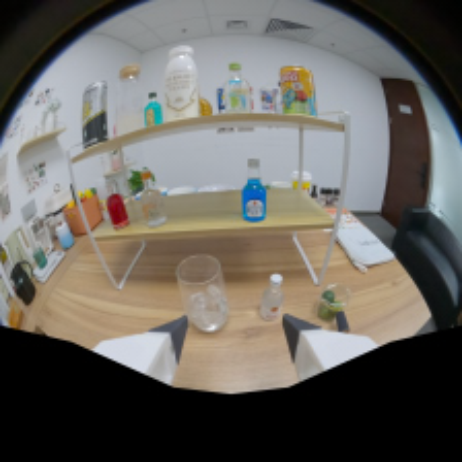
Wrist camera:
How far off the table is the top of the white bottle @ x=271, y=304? It reaches 10.0 cm.
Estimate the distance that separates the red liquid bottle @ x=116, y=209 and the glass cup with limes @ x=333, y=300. It comes to 43.0 cm.
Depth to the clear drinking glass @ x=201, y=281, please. The clear drinking glass @ x=201, y=281 sits about 28.8 cm away.
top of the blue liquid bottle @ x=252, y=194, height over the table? It reaches 25.3 cm.
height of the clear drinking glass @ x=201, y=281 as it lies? It stands 13.6 cm high.
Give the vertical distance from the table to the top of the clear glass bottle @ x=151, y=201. Its top is 22.2 cm up.
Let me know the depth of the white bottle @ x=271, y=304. I'd estimate 27.4 cm.
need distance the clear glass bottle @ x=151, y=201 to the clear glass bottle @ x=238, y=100 Somewhere around 20.8 cm.
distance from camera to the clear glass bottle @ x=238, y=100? That's 20.0 cm.
